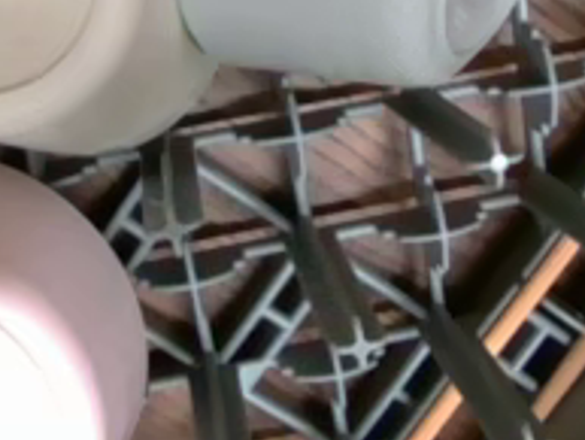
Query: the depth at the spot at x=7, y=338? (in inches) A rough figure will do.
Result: Estimated at 8 in.
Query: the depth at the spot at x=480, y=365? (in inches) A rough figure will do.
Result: Estimated at 11 in.
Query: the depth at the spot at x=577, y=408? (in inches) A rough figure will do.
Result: Estimated at 12 in.
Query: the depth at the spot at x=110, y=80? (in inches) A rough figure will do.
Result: Estimated at 7 in.
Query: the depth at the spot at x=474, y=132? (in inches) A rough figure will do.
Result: Estimated at 10 in.
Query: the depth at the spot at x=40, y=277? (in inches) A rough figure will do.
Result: Estimated at 9 in.
